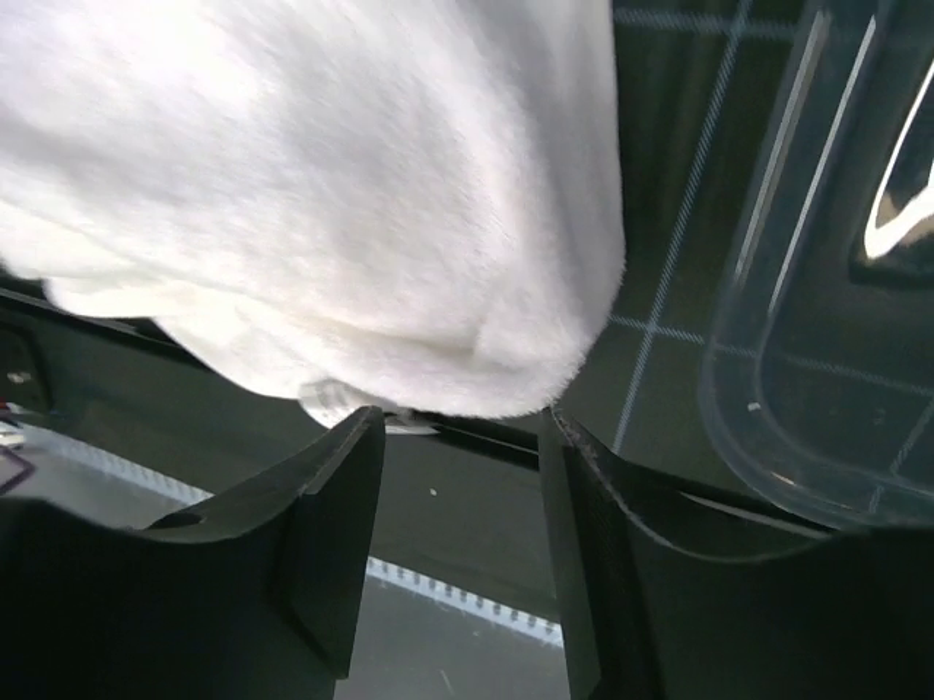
How much lateral travel brings the tool tip in line with the towel at (292, 190)? Measure in cm.
Left: 5.7 centimetres.
Along the approach direction, how far must the gripper still advance to reach the towel at (292, 190)? Measure in cm.
Roughly 8.2 centimetres.
